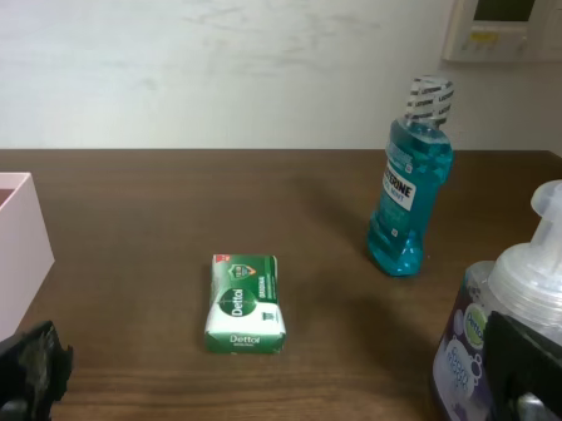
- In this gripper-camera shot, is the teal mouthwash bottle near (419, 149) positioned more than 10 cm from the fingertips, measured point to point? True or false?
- true
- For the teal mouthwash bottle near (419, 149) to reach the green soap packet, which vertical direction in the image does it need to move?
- down
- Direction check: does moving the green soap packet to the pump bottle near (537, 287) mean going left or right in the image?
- right
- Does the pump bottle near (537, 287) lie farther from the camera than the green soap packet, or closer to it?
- closer
